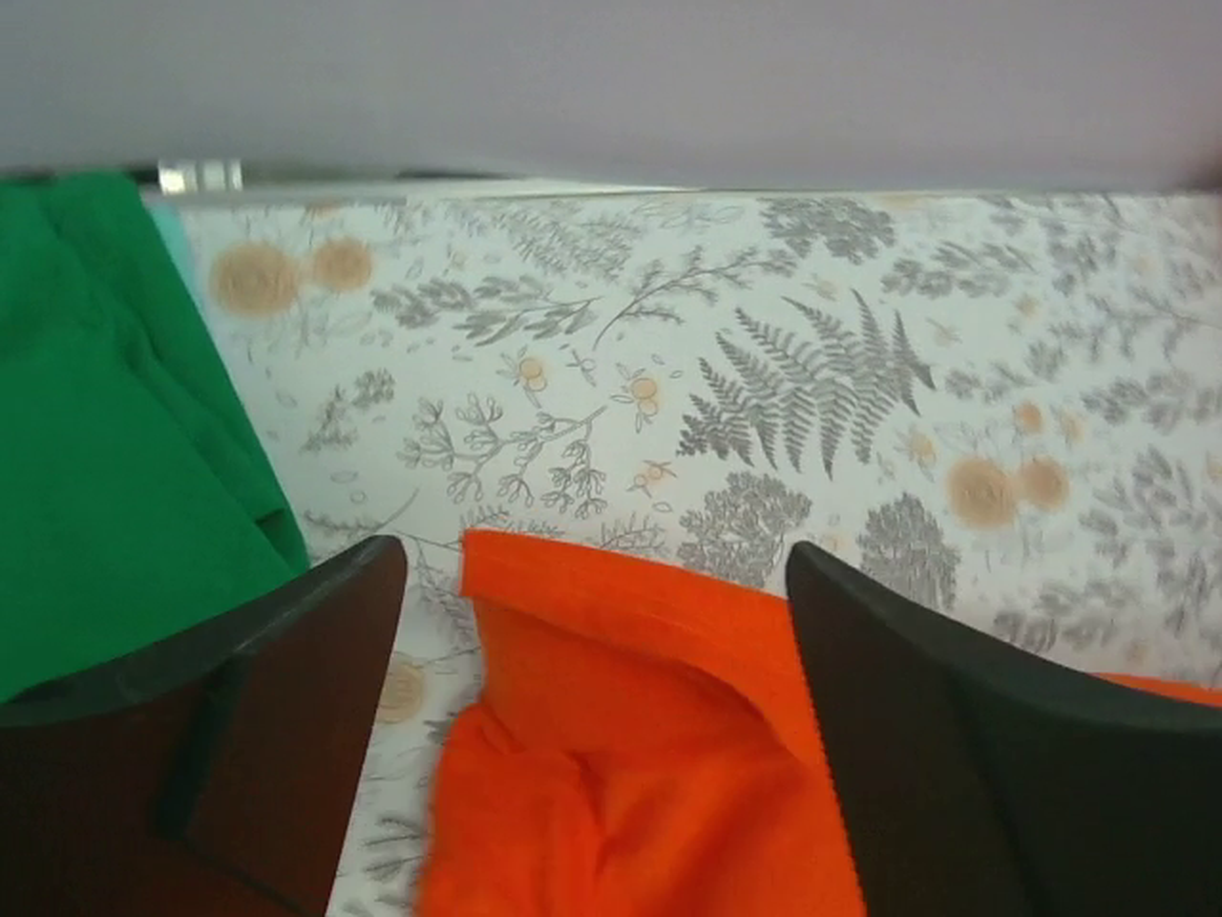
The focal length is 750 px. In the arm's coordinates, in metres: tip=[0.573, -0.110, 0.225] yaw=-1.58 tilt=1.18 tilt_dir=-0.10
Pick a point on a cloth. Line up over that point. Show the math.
Cloth: at (146, 511)
Spot straight below the gripper: (512, 622)
Error right in the image: about -0.132 m
Error up in the image: about 0.035 m
Image right, in the arm's axes = (cos(yaw), sin(yaw)) = (cos(-1.58), sin(-1.58)) = (-0.009, -1.000)
Image up, in the arm's axes = (-sin(yaw), cos(yaw)) = (1.000, -0.009)
Move = error right * image right + error up * image up = -0.132 * (-0.009, -1.000) + 0.035 * (1.000, -0.009) = (0.036, 0.132) m
Goal = tip + move = (0.573, -0.110) + (0.036, 0.132) = (0.609, 0.022) m
Length of the move = sqrt(0.036^2 + 0.132^2) = 0.137 m
Lined up before the move (within 0.02 m)? 0.137 >= 0.02, so no
